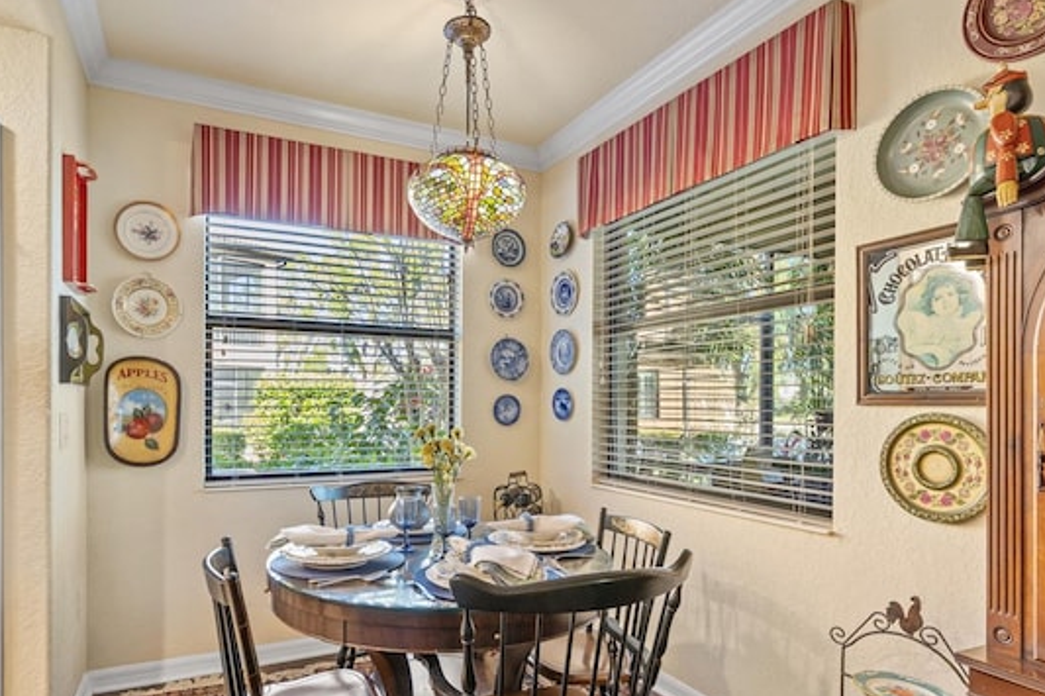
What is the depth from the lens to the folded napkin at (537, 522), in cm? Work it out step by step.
Opposite edges: (484, 525), (584, 523)
Real size across the view ≈ 36.9 cm
Size in pixels = √((584 − 484)² + (525 − 523)²) = 100 px
Focal length ≈ 630 px
Depth = focal length × real size ÷ size in pixels = 630 × 36.9 ÷ 100 = 232.5 cm
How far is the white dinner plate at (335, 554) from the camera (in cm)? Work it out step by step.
Opposite edges: (278, 551), (392, 549)
Real size across the view ≈ 35.3 cm
Size in pixels = √((392 − 278)² + (551 − 549)²) = 114 px
Depth = focal length × real size ÷ size in pixels = 630 × 35.3 ÷ 114 = 195.1 cm
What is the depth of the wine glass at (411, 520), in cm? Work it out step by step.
Opposite edges: (408, 484), (408, 552)
Real size across the view ≈ 24.4 cm
Size in pixels = 552 − 484 = 68 px
Depth = focal length × real size ÷ size in pixels = 630 × 24.4 ÷ 68 = 226.1 cm
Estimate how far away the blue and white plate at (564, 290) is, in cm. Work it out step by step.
Opposite edges: (564, 270), (564, 316)
Real size across the view ≈ 26.0 cm
Size in pixels = 316 − 270 = 46 px
Depth = focal length × real size ÷ size in pixels = 630 × 26.0 ÷ 46 = 356.1 cm
